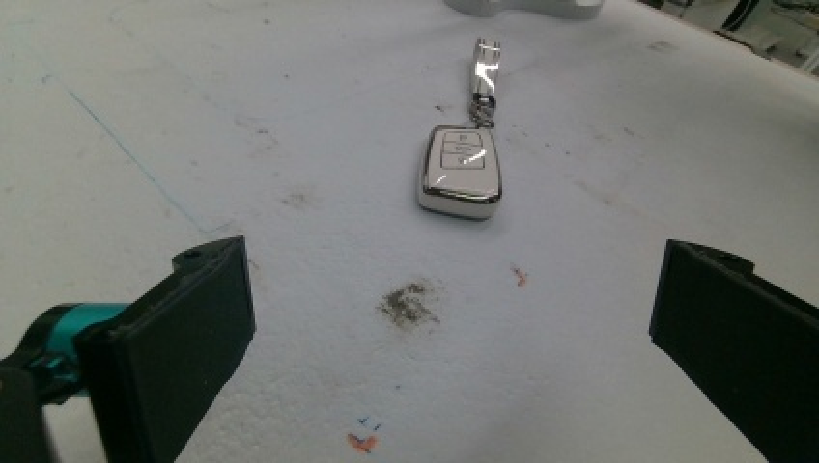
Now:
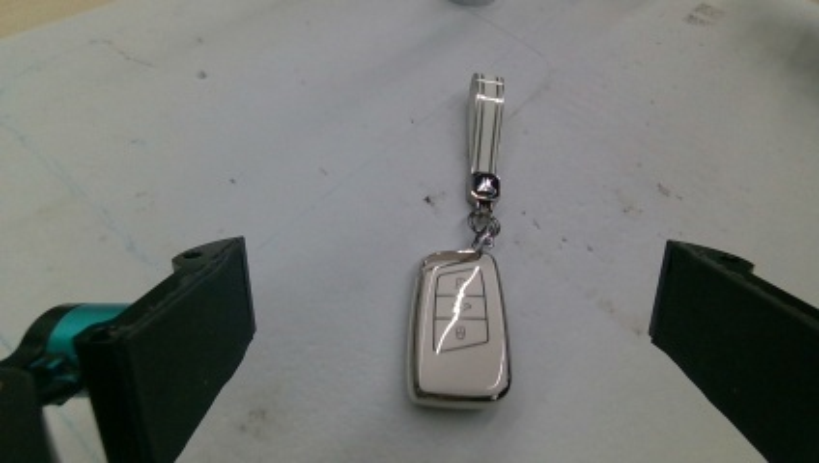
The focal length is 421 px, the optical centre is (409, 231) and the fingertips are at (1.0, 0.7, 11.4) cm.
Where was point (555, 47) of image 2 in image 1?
[542, 45]
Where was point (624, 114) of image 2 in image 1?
[597, 88]
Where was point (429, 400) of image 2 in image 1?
[435, 199]
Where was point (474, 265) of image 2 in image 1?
[474, 130]
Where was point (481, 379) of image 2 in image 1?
[478, 187]
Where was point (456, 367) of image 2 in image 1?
[459, 179]
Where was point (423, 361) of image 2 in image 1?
[432, 173]
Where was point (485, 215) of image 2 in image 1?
[484, 116]
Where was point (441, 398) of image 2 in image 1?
[445, 196]
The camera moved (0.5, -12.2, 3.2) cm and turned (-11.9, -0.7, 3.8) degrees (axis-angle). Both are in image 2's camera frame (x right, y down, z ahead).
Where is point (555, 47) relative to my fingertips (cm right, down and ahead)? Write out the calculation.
In image 1: (542, 45)
Lens distortion: small
Corrected for the turn = (542, 45) rotated by (11.9, 0.7, -3.8) degrees = (548, -83)
Shift in y = -83 - 47 = -130 px
Pixels from centre = -83 - 231 = -314 px
Depth = (focal length × move down - pixels from centre × move ahead) / shift = (421 × (-12.2) - (-314) × 3.2) / (-130) = (-5136.2 - (-1004.8)) / (-130) = -4131.4 / (-130) = 31.8 cm
Right of the camera ≈ 11.1 cm
Down from the camera ≈ -14.1 cm
From the fingertips = (right, down, depth) - fingertips = (11.1, -14.1, 31.8) - (1.0, 0.7, 11.4) = (10.1, -14.8, 20.4) cm
Between the fingers? no
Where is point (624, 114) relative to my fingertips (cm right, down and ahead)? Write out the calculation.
In image 1: (597, 88)
Lens distortion: small
Corrected for the turn = (597, 88) rotated by (11.9, 0.7, -3.8) degrees = (609, -34)
Shift in y = -34 - 114 = -148 px
Pixels from centre = -34 - 231 = -265 px
Depth = (focal length × move down - pixels from centre × move ahead) / shift = (421 × (-12.2) - (-265) × 3.2) / (-148) = (-5136.2 - (-848)) / (-148) = -4288.2 / (-148) = 29.0 cm
Right of the camera = (x - centre x) × depth / focal length = (624 - 409) × 29.0 / 421 = 14.8 cm
Down from the camera = (y - centre y) × depth / focal length = (114 - 231) × 29.0 / 421 = -8.1 cm
From the fingertips = (right, down, depth) - fingertips = (14.8, -8.1, 29.0) - (1.0, 0.7, 11.4) = (13.8, -8.8, 17.6) cm
Between the fingers? no
